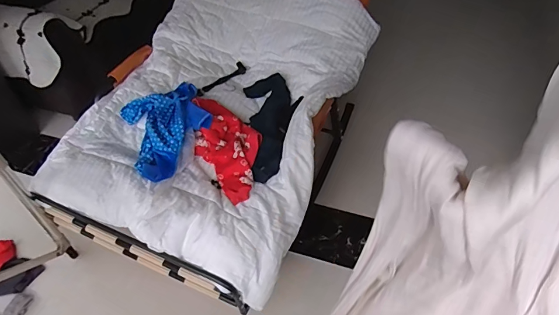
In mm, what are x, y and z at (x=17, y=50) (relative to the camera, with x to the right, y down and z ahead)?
(-1259, -513, 1883)

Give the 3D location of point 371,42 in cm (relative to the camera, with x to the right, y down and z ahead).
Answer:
(39.2, -49.1, 167.3)

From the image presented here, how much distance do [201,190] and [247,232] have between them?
0.214 m

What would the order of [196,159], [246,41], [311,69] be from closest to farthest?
[196,159], [311,69], [246,41]

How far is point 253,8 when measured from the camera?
5.789ft

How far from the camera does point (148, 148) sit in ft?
4.567

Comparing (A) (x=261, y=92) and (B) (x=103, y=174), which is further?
(A) (x=261, y=92)

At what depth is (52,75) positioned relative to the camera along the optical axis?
1.921m

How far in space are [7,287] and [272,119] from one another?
116.4 centimetres

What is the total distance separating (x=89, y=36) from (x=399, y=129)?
2.195 m

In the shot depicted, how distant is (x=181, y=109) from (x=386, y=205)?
45.12 inches

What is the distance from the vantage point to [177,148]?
4.566ft

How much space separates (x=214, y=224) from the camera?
3.939 ft

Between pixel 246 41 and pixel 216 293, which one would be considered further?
pixel 246 41

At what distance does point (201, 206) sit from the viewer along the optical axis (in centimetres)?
125.1

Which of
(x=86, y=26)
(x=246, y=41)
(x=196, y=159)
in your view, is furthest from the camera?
(x=86, y=26)

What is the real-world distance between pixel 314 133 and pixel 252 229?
1.311 ft

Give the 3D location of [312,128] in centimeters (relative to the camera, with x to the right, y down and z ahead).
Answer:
(11.2, -9.8, 134.2)

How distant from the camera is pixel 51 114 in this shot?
7.271ft

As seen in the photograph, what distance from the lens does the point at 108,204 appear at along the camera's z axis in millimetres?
1311

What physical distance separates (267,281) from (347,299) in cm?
70.8

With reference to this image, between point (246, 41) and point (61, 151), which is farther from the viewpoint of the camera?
point (246, 41)

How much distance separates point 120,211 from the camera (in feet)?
4.164
